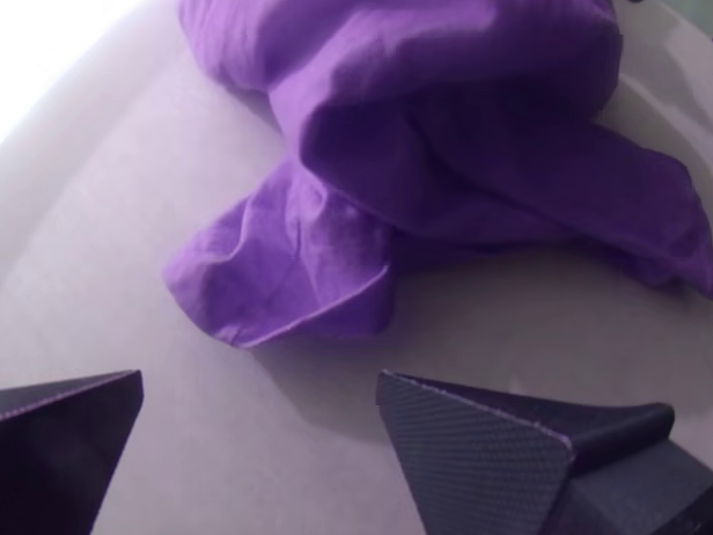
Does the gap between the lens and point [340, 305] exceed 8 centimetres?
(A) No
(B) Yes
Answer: (B)
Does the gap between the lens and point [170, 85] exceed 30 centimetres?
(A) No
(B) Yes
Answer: (A)
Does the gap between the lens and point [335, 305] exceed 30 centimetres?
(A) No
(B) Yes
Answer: (A)
